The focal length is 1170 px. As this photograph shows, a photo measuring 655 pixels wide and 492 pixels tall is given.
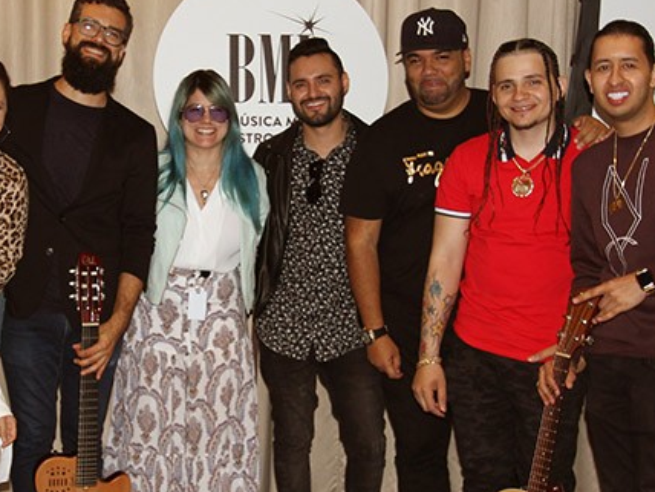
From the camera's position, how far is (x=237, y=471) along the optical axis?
154 inches

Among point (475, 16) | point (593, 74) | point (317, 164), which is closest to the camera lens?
point (593, 74)

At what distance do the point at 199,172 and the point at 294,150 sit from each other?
344 millimetres

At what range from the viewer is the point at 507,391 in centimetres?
361

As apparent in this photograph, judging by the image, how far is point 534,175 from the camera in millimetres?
3516

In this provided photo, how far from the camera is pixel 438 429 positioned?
3.91 m

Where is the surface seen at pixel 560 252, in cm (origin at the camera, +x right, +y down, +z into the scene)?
(70, 2, 352)

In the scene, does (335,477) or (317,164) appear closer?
(317,164)

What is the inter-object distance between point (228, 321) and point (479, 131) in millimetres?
1043

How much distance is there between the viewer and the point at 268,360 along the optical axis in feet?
13.1

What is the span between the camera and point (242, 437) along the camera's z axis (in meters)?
3.91

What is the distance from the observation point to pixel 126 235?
3820 mm

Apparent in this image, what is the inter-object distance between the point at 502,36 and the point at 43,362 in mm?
2316

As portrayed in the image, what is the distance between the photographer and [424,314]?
12.3 ft

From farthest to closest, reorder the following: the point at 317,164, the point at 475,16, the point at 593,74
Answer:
the point at 475,16, the point at 317,164, the point at 593,74

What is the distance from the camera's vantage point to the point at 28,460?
380 cm

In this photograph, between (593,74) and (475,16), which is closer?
(593,74)

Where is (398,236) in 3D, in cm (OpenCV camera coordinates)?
(23, -3, 388)

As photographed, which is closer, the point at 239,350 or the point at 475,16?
the point at 239,350

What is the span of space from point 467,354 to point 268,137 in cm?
141

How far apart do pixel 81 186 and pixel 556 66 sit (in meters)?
1.54

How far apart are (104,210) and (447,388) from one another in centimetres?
125

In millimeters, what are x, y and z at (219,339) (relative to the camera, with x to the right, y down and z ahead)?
(-359, 311, 3860)
